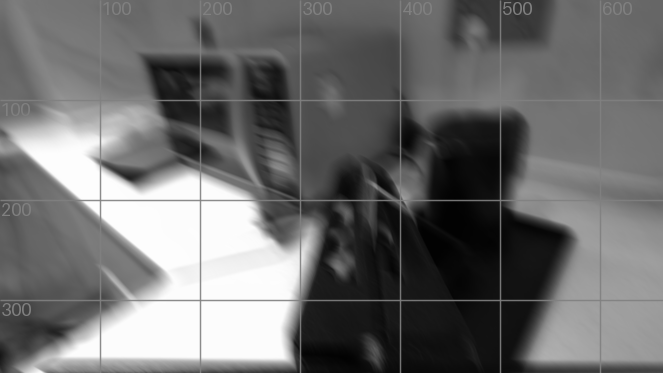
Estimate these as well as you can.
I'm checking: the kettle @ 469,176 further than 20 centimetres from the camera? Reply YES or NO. YES.
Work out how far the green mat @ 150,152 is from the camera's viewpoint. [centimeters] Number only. 94.8
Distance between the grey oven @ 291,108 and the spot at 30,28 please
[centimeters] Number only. 119.4
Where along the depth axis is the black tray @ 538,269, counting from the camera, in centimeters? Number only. 45.5
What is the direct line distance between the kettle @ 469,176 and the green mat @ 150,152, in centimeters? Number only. 86.4
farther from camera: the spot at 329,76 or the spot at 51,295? spot at 51,295
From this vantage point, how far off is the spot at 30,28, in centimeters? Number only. 111.8
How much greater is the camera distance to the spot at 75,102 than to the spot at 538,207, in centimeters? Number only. 67.4
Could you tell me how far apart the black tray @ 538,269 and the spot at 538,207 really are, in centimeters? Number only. 18.0
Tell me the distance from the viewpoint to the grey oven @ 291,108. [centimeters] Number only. 51.7
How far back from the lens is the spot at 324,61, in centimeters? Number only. 54.3
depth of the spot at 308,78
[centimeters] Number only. 52.5
